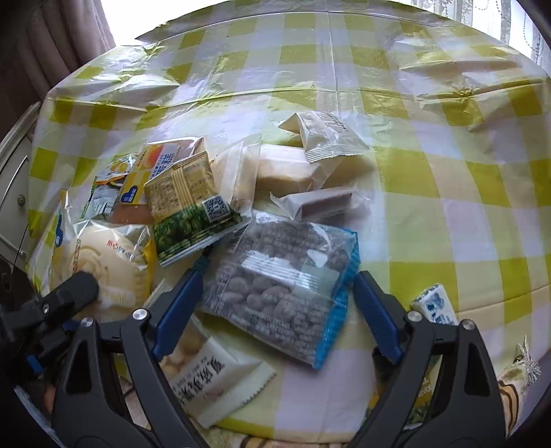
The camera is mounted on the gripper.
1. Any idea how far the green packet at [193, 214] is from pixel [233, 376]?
9.3 cm.
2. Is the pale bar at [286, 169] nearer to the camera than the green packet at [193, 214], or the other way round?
The green packet.
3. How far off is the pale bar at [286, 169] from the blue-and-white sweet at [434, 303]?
13.0 cm.
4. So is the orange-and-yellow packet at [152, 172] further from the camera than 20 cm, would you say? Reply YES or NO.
NO.
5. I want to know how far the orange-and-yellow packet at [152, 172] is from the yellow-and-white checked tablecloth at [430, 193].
22.4 cm.
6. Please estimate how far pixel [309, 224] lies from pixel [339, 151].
6.3 cm.
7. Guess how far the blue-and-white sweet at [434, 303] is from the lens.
8.8 cm.
